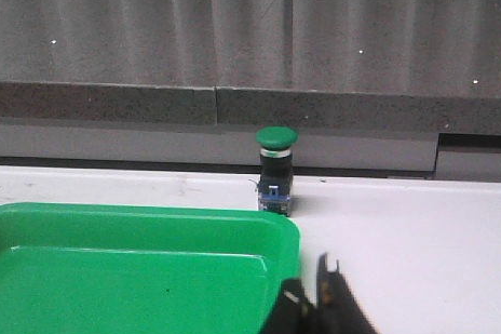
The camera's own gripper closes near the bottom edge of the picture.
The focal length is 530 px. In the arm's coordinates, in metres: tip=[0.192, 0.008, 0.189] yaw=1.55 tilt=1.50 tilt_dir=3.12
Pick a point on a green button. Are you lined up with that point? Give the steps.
Green button: at (275, 170)
Going straight down, the gripper lands: below the image
Error right in the image ≈ -0.035 m
Error up in the image ≈ 0.335 m
Image right, in the arm's axes = (cos(yaw), sin(yaw)) = (cos(1.55), sin(1.55)) = (0.021, 1.000)
Image up, in the arm's axes = (-sin(yaw), cos(yaw)) = (-1.000, 0.021)
Move = error right * image right + error up * image up = -0.035 * (0.021, 1.000) + 0.335 * (-1.000, 0.021) = (-0.336, -0.028) m
Goal = tip + move = (0.192, 0.008) + (-0.336, -0.028) = (-0.144, -0.020) m
Length of the move = sqrt((-0.336)^2 + (-0.028)^2) = 0.337 m
Lined up (within 0.02 m)? 0.337 >= 0.02, so no
